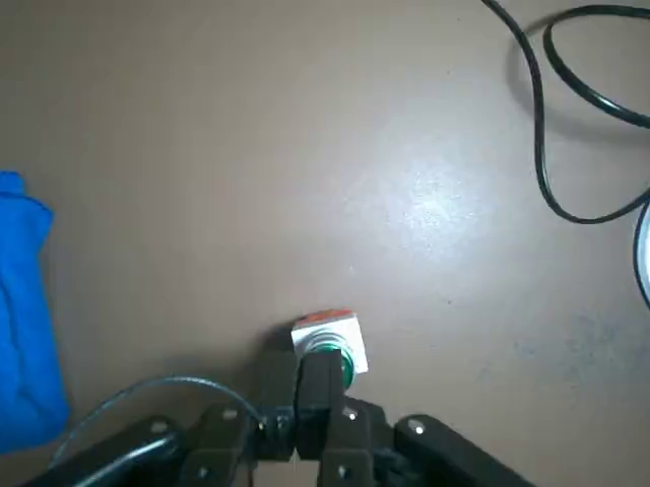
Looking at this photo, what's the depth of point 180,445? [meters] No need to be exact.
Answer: 0.10 meters.
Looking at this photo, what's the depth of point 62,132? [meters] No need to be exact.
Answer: 0.25 meters.
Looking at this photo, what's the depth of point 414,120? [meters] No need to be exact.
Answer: 0.25 meters.
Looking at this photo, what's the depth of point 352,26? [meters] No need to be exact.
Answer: 0.25 meters.
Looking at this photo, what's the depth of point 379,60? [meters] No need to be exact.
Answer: 0.25 meters.
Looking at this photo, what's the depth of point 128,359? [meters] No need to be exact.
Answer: 0.26 meters.
